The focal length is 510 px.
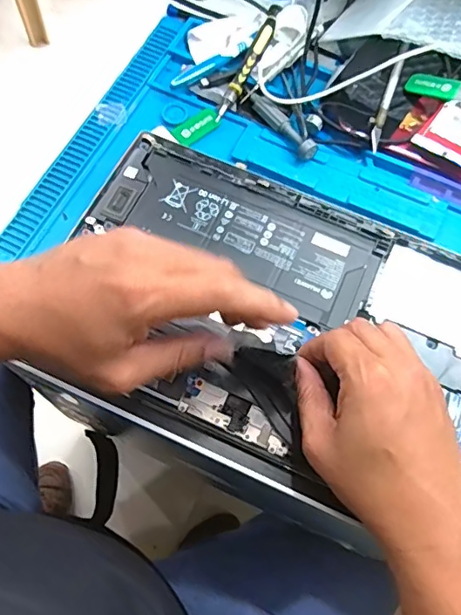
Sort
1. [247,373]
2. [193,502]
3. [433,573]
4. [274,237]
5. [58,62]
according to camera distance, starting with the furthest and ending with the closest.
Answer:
[58,62], [193,502], [274,237], [247,373], [433,573]

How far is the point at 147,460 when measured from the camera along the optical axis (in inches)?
41.99

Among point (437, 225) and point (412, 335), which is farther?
point (437, 225)

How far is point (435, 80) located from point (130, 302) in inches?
14.57

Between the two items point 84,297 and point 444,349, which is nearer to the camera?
point 84,297

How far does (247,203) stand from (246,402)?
16.8 centimetres

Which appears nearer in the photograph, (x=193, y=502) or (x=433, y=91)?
(x=433, y=91)

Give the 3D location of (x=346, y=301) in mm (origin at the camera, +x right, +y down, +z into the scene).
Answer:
(91, -5, 403)

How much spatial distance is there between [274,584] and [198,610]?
0.080m

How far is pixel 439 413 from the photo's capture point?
296 millimetres

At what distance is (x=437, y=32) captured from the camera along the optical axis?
1.427 ft

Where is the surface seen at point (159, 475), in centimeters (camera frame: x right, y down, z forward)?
(-14.6, 34.4, 105.1)

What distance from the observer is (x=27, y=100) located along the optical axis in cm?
161.8

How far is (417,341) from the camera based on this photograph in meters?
0.390

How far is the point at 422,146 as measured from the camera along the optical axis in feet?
1.473

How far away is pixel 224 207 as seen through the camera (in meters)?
0.429

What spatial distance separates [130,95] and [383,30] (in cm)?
23.3

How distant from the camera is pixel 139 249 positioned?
0.275m

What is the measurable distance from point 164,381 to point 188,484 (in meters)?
0.731

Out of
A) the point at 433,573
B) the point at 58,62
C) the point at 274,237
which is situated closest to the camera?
the point at 433,573

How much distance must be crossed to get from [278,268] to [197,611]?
0.352 m

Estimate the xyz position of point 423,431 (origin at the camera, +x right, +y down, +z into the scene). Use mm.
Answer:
(106, 68, 284)

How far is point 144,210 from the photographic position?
42.5 centimetres
